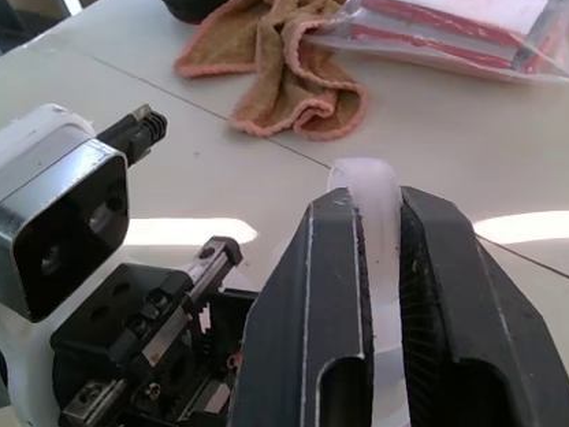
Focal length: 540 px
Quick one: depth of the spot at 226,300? Roughly 7.1 inches
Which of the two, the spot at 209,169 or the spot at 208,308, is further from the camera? The spot at 209,169
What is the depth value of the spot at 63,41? Roughly 27.1 inches
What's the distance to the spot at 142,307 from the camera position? Roughly 6.6 inches
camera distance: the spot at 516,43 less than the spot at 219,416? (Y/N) N
